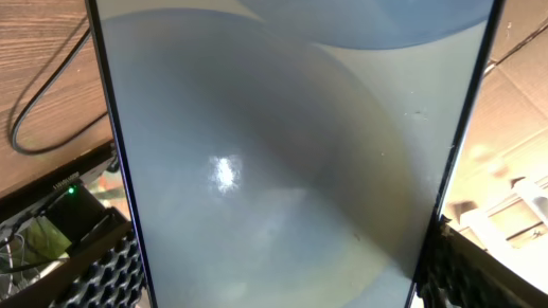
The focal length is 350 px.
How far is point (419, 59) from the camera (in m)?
0.067
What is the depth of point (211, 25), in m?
0.067
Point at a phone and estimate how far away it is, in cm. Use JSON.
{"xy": [299, 140], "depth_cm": 7.7}
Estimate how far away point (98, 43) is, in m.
0.070
